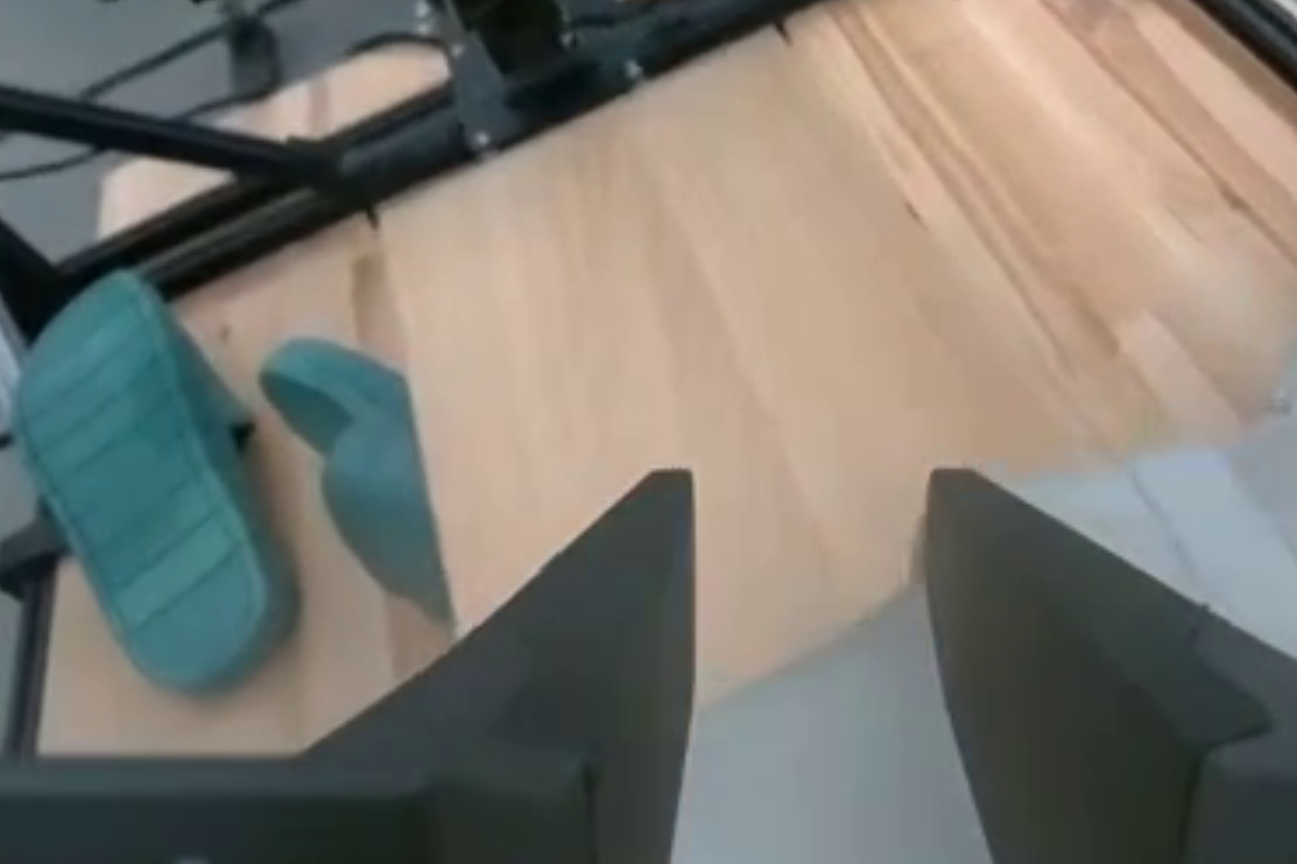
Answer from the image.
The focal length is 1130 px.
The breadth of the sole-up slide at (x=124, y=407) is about 0.09 meters.
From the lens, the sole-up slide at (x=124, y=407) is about 0.61 meters away.
